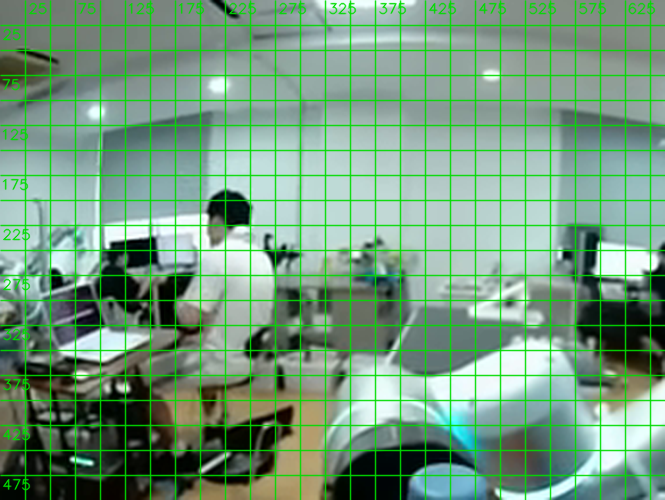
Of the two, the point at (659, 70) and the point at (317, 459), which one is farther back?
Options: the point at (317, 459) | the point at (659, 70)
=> the point at (659, 70)
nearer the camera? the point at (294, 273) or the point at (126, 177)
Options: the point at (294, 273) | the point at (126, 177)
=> the point at (294, 273)
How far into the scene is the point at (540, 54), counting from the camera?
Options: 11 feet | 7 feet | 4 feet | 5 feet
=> 11 feet
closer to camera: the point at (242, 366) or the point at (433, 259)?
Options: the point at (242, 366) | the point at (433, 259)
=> the point at (242, 366)
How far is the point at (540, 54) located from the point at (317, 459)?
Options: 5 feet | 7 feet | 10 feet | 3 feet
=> 10 feet
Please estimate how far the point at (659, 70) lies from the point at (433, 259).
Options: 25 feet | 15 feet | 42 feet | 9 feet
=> 9 feet
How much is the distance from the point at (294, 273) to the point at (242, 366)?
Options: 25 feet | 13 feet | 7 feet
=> 7 feet
